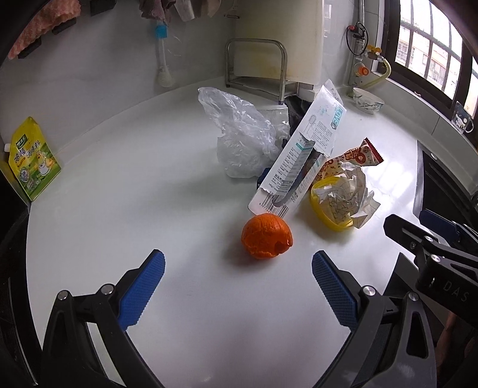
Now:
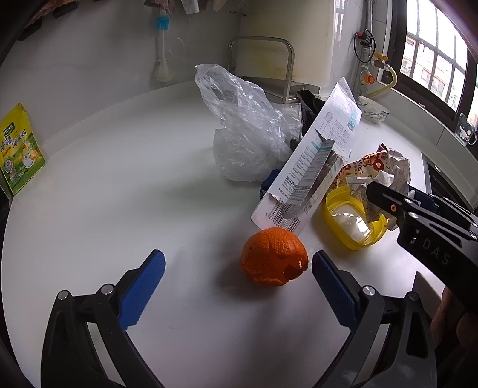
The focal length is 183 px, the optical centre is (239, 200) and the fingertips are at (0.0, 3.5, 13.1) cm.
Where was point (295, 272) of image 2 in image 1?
[283, 247]
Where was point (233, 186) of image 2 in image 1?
[234, 182]
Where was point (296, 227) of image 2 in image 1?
[285, 213]
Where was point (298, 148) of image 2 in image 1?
[284, 150]
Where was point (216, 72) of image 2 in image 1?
[214, 94]
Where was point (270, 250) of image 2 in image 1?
[262, 230]
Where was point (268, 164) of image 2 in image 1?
[262, 163]
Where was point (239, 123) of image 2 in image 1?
[236, 132]
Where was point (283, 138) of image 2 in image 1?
[272, 142]
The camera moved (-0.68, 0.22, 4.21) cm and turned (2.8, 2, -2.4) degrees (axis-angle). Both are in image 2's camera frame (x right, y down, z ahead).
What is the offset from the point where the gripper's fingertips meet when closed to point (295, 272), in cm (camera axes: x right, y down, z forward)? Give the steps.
Match in image 1: (283, 247)
Lens distortion: too large to triangulate
Depth ≈ 11.2 cm
Right of the camera ≈ 3.8 cm
Down from the camera ≈ 4.9 cm
Offset = (right, down, depth) − fingertips = (3.8, 4.9, 11.2) − (0.0, 3.5, 13.1) = (3.8, 1.4, -1.9) cm
Would the fingertips close on that exact spot? maybe
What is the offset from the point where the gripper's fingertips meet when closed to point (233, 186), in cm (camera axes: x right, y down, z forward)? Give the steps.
Match in image 1: (234, 182)
Lens distortion: small
Corrected for the turn = (234, 182) rotated by (-2.8, -2, 2.4) degrees = (228, 191)
Shift in x = 228 − 233 = -5 px, too small to triangulate
Depth ≈ 19.4 cm
Right of the camera = (x − centre x) × depth ÷ focal length = (233 − 239) × 19.4 ÷ 183 = -0.6 cm
Down from the camera = (y − centre y) × depth ÷ focal length = (186 − 200) × 19.4 ÷ 183 = -1.5 cm
Offset = (right, down, depth) − fingertips = (-0.6, -1.5, 19.4) − (0.0, 3.5, 13.1) = (-0.6, -5.0, 6.3) cm
Would the fingertips close on that exact spot? no
